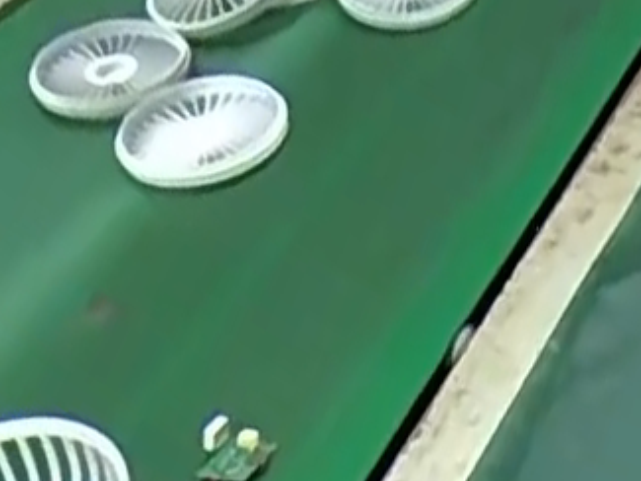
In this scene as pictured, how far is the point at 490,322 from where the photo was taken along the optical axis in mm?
544

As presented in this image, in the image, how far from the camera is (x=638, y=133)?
2.090 feet

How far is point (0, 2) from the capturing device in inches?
32.24

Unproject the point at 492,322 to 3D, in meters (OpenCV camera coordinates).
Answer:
(0.072, 0.034, 0.545)

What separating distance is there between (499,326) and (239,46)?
29.0cm

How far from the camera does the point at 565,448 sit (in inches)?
18.77

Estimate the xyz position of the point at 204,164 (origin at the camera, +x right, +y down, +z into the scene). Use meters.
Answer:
(-0.058, -0.038, 0.675)

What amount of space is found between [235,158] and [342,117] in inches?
2.32

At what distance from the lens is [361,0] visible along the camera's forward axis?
2.569 feet

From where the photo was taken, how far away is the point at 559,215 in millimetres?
604

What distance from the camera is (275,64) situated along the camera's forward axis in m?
0.734

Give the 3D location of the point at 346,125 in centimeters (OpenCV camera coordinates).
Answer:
(1.4, -6.0, 68.6)

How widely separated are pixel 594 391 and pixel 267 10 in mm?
392

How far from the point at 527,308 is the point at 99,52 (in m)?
0.333

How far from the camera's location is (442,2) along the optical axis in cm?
77.3

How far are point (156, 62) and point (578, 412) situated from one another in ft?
1.246

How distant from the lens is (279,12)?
0.799 meters
